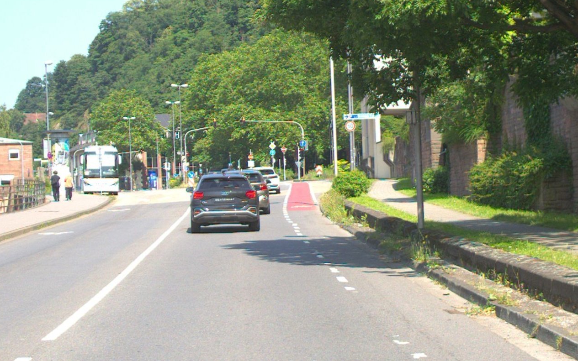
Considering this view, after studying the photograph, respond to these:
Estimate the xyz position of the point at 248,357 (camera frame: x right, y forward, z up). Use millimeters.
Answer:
(-333, 13030, -1462)

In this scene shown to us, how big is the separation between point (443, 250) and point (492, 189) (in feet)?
67.0

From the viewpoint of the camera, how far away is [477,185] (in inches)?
2054

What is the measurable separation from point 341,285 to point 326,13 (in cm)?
774

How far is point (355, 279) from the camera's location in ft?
73.8

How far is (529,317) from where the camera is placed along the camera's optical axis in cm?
1566

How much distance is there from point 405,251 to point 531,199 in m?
12.5

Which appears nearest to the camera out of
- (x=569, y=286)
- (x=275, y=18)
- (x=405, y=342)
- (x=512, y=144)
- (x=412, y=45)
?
(x=405, y=342)

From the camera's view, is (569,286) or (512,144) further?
(512,144)

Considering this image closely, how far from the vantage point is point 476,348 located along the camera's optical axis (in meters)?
13.7

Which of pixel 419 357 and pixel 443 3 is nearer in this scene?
pixel 419 357

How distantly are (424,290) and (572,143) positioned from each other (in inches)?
787

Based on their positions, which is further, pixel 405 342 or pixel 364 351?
pixel 405 342

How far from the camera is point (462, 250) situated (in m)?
24.2

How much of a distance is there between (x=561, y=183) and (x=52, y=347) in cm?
2595

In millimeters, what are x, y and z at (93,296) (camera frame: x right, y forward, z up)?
(-2514, 20110, -1489)

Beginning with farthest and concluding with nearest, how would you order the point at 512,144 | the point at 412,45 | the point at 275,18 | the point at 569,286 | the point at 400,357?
1. the point at 512,144
2. the point at 275,18
3. the point at 412,45
4. the point at 569,286
5. the point at 400,357

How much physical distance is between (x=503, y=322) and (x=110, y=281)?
8.15 m

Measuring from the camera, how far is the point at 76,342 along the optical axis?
14.5 meters

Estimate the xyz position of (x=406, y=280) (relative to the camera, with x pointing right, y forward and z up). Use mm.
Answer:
(1675, 22249, -1408)

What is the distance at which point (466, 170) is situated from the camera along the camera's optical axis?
179 ft

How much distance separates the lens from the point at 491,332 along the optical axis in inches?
594

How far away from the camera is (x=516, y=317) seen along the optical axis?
16200 mm
